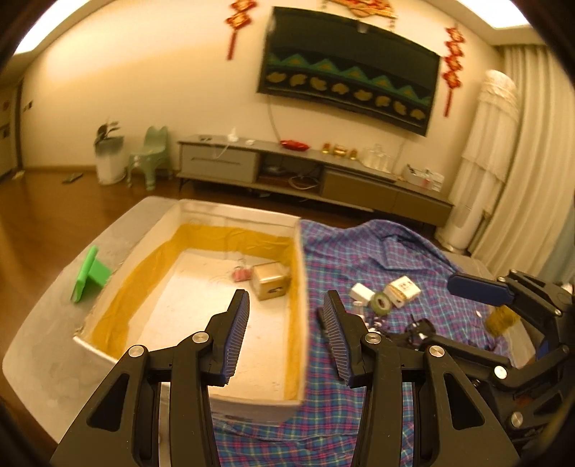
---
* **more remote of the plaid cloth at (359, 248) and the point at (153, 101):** point at (153, 101)
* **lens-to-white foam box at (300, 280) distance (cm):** 25.7
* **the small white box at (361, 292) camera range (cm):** 39.3
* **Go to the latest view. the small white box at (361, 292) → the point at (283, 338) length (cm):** 17.6
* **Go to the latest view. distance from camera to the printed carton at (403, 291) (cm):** 39.7
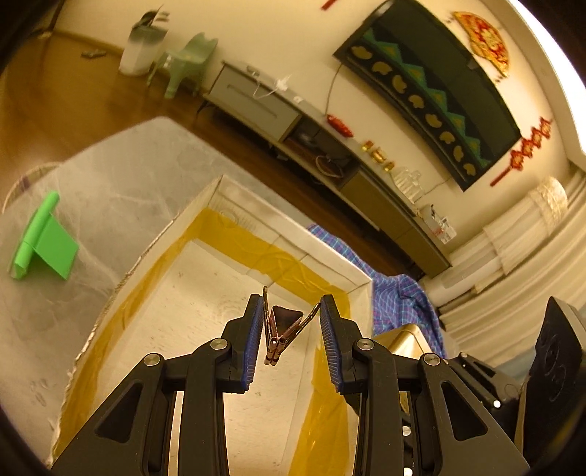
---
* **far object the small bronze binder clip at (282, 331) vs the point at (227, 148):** point at (227, 148)
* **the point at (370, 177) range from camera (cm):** 131.7
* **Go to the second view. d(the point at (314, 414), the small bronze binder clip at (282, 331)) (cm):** 17.2
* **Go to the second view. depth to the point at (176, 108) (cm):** 123.0
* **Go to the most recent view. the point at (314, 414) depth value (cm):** 20.2
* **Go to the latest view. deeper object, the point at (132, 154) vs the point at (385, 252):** point at (385, 252)
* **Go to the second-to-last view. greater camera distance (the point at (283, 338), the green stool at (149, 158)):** green stool at (149, 158)
